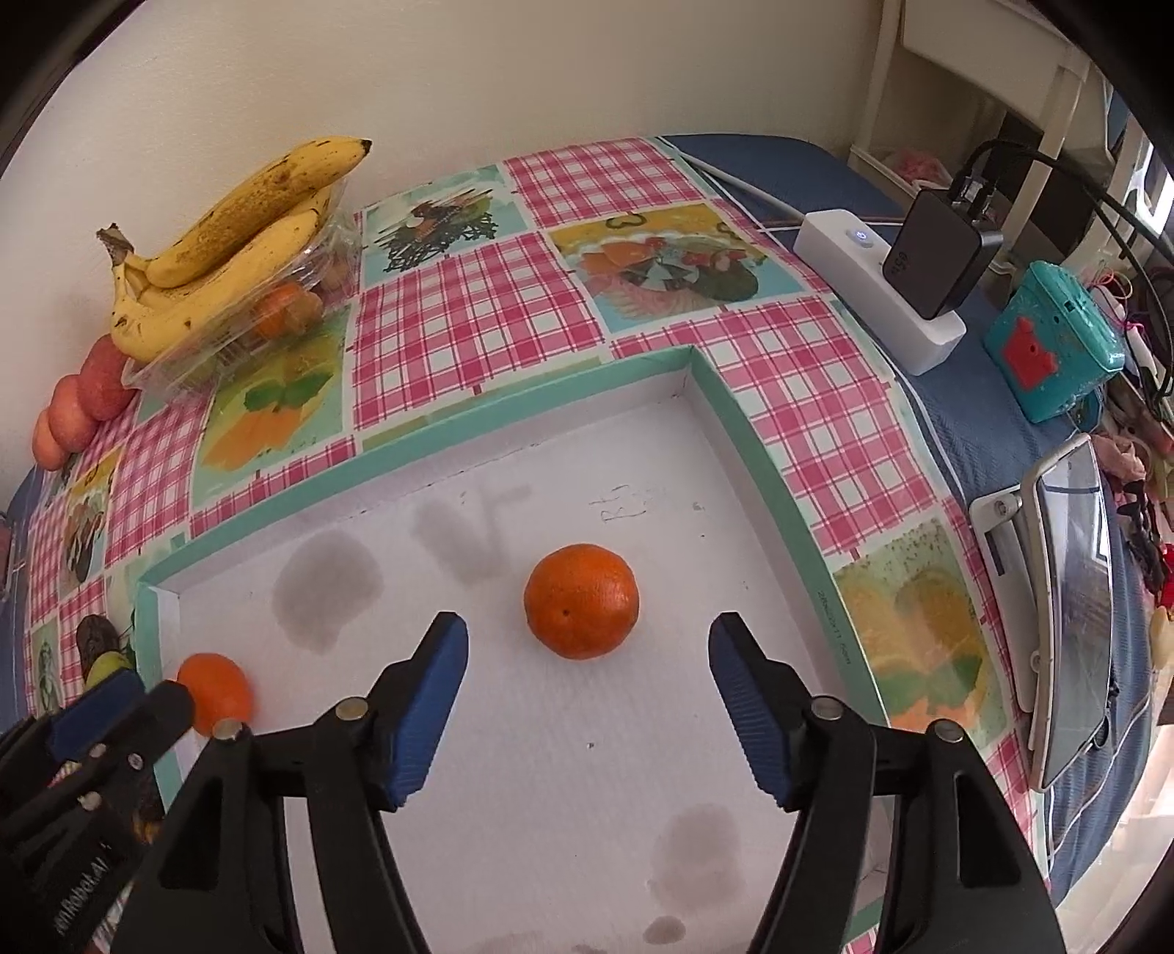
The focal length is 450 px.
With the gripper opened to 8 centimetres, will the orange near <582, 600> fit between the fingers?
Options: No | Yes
Yes
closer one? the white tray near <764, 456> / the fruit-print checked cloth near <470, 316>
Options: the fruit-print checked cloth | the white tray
the white tray
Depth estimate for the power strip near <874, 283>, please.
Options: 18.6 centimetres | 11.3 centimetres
18.6 centimetres
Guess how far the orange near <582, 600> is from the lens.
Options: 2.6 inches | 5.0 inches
5.0 inches
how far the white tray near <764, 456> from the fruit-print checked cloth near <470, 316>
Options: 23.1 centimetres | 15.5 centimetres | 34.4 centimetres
15.5 centimetres
